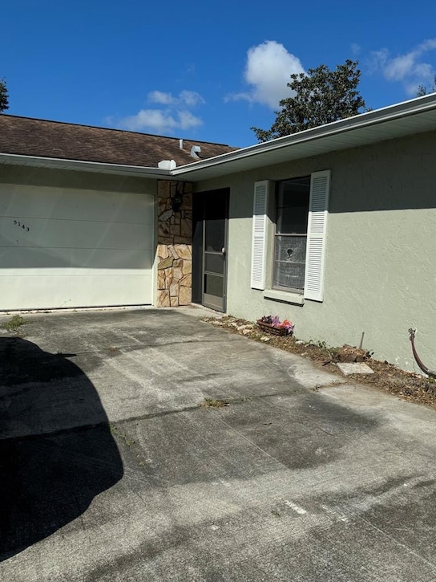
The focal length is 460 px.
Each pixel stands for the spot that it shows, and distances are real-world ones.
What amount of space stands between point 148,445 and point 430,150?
165 inches

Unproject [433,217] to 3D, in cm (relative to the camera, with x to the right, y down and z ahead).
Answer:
(233, -80, 493)

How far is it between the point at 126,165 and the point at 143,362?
4.42m

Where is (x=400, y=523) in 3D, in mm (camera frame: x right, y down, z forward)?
(1040, 1325, 2564)

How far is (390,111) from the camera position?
4470 millimetres

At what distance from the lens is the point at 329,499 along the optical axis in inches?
110

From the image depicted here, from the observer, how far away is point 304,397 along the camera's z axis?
462 cm

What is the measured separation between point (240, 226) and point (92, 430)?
216 inches

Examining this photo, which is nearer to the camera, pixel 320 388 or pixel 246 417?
pixel 246 417

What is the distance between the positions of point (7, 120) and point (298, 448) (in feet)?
31.7

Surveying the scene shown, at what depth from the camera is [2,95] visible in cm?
2727

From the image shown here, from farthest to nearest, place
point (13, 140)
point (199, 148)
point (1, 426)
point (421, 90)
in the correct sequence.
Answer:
point (421, 90)
point (199, 148)
point (13, 140)
point (1, 426)

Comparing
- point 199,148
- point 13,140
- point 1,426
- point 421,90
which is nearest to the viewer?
point 1,426

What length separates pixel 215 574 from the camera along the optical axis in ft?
7.01

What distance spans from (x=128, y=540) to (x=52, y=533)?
414mm

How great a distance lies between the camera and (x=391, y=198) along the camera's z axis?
541 centimetres

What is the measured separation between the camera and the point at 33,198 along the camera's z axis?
8.70 m

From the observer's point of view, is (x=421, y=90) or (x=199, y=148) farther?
(x=421, y=90)

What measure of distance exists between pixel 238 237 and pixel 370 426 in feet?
17.0

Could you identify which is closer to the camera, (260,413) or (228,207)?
(260,413)

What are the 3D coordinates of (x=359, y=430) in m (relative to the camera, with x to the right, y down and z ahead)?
(1.20, 1.19, 3.84)

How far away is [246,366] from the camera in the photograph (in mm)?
5671

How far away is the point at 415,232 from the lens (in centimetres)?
513
